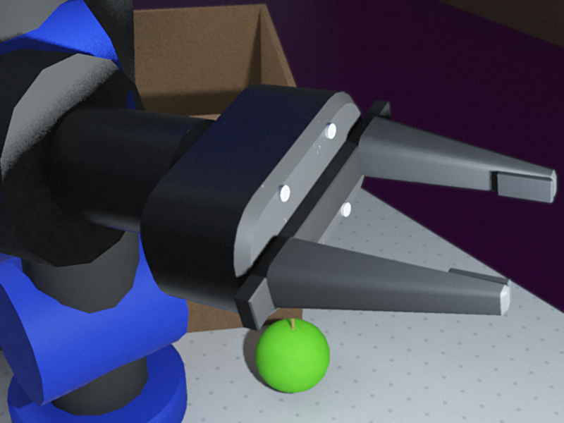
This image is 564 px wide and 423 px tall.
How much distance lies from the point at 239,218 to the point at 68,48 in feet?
0.435

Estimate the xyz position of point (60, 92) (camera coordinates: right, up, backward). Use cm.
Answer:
(-8.2, 4.4, -30.8)

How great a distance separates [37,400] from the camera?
607mm

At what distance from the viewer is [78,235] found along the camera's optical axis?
329 millimetres

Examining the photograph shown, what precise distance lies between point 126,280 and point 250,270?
36.0 cm

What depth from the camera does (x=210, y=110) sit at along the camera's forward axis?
36.82 inches

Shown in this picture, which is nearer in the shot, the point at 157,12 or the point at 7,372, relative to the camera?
the point at 7,372

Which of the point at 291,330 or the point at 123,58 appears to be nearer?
the point at 123,58

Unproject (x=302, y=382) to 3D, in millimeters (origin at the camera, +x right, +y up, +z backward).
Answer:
(17, -140, -683)

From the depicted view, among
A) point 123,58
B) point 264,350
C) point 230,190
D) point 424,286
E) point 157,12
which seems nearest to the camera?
point 424,286

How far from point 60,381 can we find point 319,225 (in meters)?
0.376

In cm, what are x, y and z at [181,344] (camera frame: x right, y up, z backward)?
(-9.2, -12.2, -76.3)

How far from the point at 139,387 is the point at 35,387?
0.089m

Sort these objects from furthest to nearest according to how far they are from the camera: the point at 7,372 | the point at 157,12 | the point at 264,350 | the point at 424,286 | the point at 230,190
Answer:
1. the point at 157,12
2. the point at 7,372
3. the point at 264,350
4. the point at 230,190
5. the point at 424,286

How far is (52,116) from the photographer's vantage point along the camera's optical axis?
30.6 cm

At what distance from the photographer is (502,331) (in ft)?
2.548

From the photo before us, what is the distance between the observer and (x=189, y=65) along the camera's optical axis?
0.902m

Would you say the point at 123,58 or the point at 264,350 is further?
the point at 264,350

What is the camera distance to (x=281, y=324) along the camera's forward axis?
2.293 feet

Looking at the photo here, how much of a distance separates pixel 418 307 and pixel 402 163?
0.063 m

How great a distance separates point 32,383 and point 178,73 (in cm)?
41.5

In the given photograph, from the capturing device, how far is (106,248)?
344 millimetres

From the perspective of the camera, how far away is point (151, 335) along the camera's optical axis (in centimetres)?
61.8
